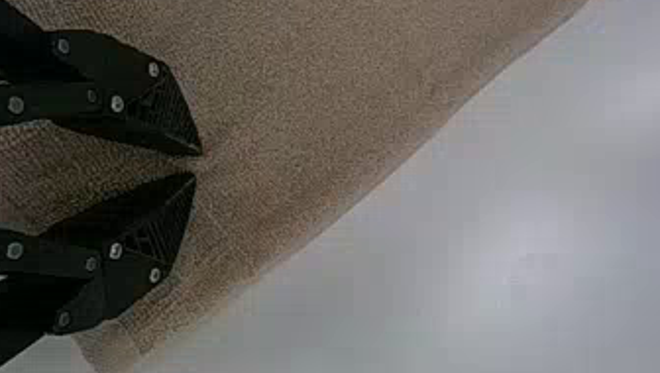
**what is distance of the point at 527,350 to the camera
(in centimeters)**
29.0 centimeters

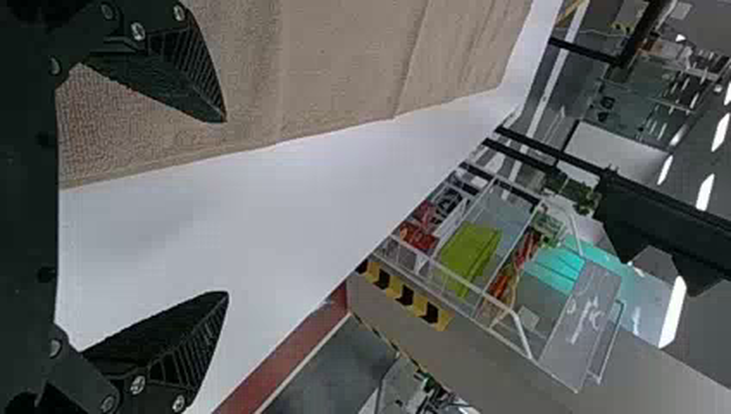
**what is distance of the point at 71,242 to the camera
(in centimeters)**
24.3 centimeters

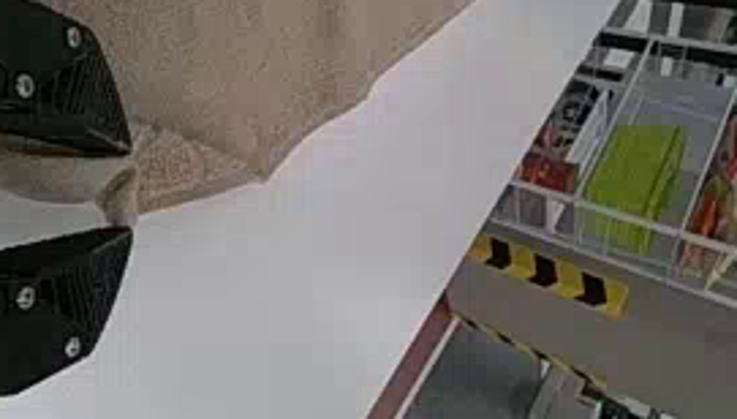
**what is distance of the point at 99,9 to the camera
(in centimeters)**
22.2 centimeters

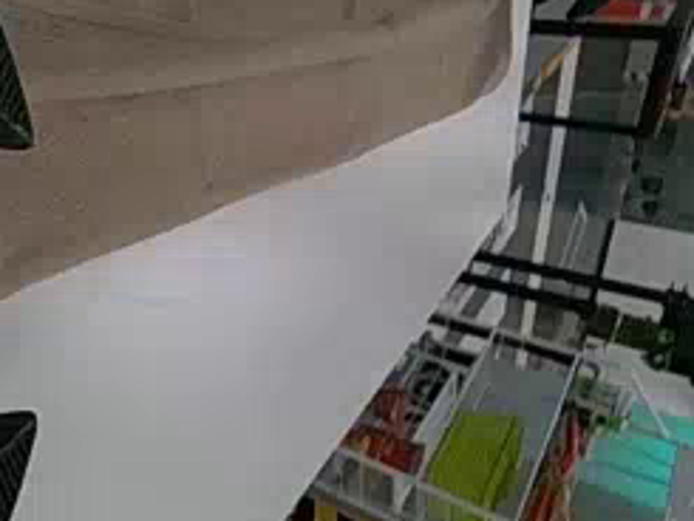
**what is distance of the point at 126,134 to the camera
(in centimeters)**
33.9 centimeters

